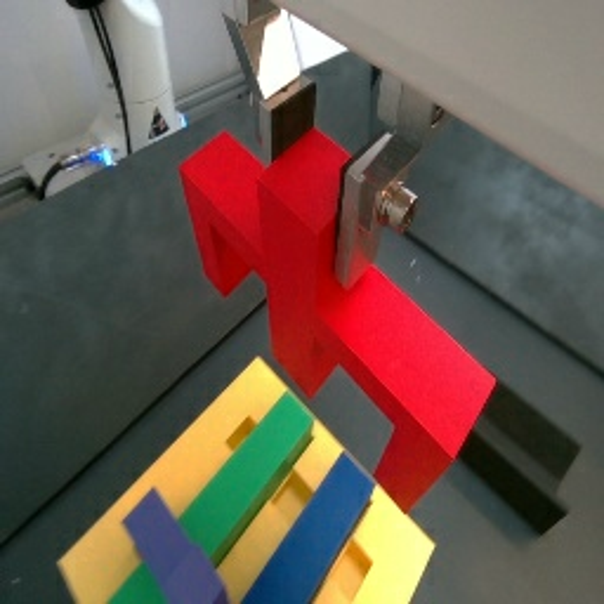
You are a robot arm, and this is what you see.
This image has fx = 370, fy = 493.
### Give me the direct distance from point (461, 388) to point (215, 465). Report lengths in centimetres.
28 cm.

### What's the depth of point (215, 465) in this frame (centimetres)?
36 cm.

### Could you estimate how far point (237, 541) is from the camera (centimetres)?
32 cm.

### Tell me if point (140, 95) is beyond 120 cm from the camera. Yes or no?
No.

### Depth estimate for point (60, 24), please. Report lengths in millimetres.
656 mm.

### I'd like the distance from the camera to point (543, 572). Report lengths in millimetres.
374 mm.

